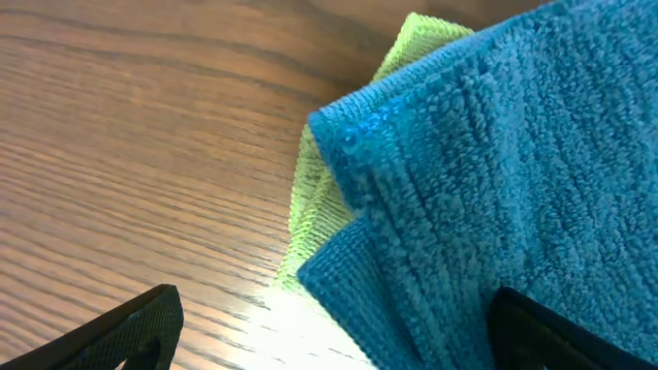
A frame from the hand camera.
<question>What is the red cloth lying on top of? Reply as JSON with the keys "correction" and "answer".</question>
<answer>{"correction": "The cloth on top is blue, not red.", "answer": "It is lying on a yellow-green cloth."}</answer>
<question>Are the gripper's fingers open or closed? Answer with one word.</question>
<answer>Open</answer>
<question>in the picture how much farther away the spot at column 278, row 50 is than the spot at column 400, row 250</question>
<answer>approximately 3.2 inches</answer>
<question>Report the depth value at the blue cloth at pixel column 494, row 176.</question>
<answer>approximately 3.6 inches</answer>
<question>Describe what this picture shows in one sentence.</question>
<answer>A blue cloth lies partly over a yellow-green cloth on a brown wooden surface, with dark gripper tips at the bottom edge.</answer>
